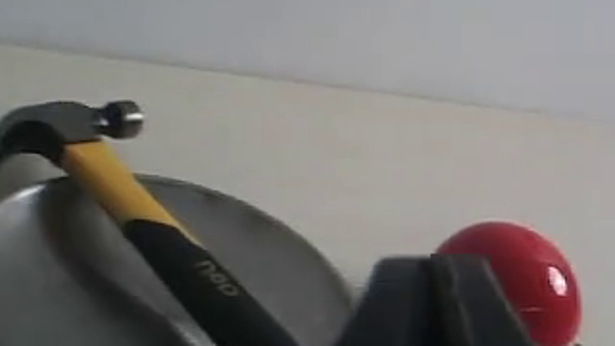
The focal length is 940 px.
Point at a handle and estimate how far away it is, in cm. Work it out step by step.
Location: (235, 321)
Edges: (166, 286), (206, 250)
Apparent size = √((206 - 166)² + (286 - 250)²) = 54 px
Actual size ≈ 2.5 cm
Distance from the camera = focal length · actual size / apparent size = 940 · 2.5 / 54 = 43.5 cm
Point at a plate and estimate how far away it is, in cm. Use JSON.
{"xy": [39, 321], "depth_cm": 43.6}
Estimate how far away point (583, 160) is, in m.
0.869
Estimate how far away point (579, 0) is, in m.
0.873
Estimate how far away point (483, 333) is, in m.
0.094
